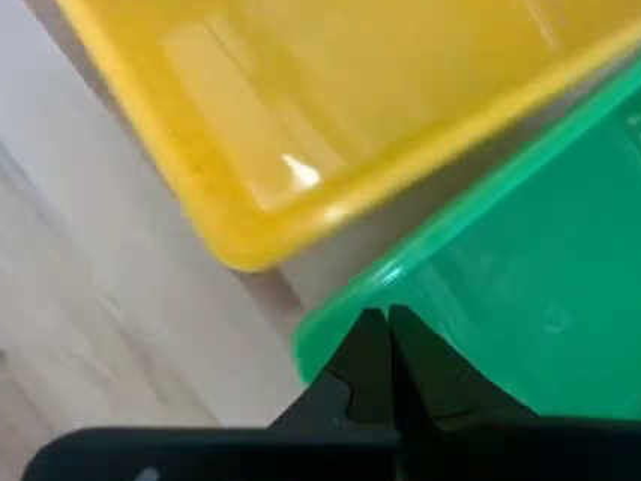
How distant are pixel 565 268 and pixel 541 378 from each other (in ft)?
0.166

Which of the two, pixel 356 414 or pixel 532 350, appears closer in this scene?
pixel 356 414

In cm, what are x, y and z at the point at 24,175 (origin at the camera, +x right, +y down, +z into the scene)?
(-12.6, -2.8, 20.9)

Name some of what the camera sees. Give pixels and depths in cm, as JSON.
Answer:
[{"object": "yellow basket", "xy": [340, 95], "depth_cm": 21.4}, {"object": "green basket", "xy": [593, 244], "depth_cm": 21.8}]

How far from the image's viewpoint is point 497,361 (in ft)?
0.698

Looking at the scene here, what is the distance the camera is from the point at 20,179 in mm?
209

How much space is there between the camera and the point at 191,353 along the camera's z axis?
0.212 meters

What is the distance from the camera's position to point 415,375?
7.3 centimetres

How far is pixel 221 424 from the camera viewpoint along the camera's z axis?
0.212 meters

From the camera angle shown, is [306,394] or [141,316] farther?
[141,316]

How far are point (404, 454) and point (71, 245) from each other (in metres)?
0.179

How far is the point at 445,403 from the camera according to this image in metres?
0.064

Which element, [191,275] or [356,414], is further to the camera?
[191,275]

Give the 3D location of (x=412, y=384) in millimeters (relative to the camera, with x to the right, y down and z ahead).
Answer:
(14, 22, 74)

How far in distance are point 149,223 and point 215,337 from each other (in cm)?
5.7

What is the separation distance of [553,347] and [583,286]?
0.103ft

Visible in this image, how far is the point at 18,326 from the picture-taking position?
20.6cm

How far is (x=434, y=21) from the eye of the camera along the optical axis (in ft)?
0.725
